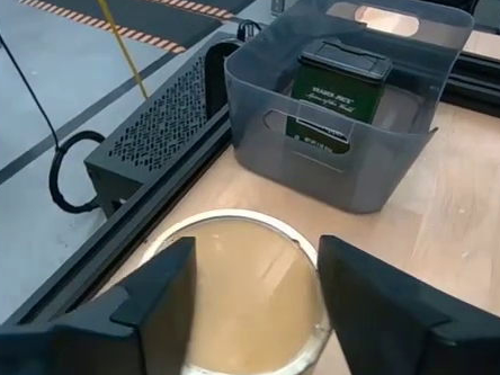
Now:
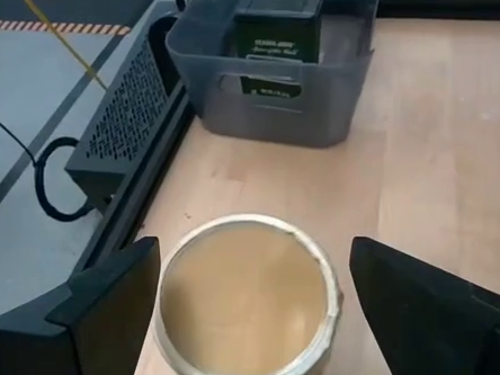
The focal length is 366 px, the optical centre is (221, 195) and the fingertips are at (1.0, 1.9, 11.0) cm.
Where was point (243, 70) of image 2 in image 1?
[294, 111]
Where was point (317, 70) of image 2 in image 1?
[370, 132]
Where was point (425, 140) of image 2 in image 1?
[463, 235]
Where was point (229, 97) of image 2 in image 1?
[270, 134]
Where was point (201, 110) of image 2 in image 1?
[238, 140]
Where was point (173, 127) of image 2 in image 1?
[206, 146]
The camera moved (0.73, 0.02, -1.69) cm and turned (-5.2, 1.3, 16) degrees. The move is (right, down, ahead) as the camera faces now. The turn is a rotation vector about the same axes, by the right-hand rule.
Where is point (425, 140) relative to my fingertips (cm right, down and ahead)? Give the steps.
In image 1: (463, 235)
Lens distortion: small
Corrected for the turn = (463, 235) rotated by (5.2, -1.3, -16) degrees = (449, 136)
Shift in x = 449 - 425 = 24 px
Pixels from centre = 449 - 221 = 228 px
Depth = (focal length · move right - pixels from centre · move ahead) / shift = (366 · 0.73 - 228 · (-1.69)) / 24 = (267.18 - (-385.32)) / 24 = 652.5 / 24 = 27.2 cm
Right of the camera = (x - centre x) · depth / focal length = (425 - 221) · 27.2 / 366 = 15.2 cm
Down from the camera = (y - centre y) · depth / focal length = (140 - 195) · 27.2 / 366 = -4.1 cm
From the fingertips = (right, down, depth) - fingertips = (15.2, -4.1, 27.2) - (1.0, 1.9, 11.0) = (14.2, -6.0, 16.2) cm
Would the fingertips close on that exact spot? no
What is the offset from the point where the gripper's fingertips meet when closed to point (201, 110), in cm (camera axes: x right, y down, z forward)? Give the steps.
In image 1: (238, 140)
Lens distortion: small
Corrected for the turn = (238, 140) rotated by (5.2, -1.3, -16) degrees = (209, 104)
Shift in x = 209 - 201 = 8 px, too small to triangulate
Depth by eye ≈ 28.4 cm
Right of the camera = (x - centre x) · depth / focal length = (201 - 221) · 28.4 / 366 = -1.6 cm
Down from the camera = (y - centre y) · depth / focal length = (110 - 195) · 28.4 / 366 = -6.6 cm
From the fingertips = (right, down, depth) - fingertips = (-1.6, -6.6, 28.4) - (1.0, 1.9, 11.0) = (-2.6, -8.5, 17.4) cm
Would the fingertips close on that exact spot? no
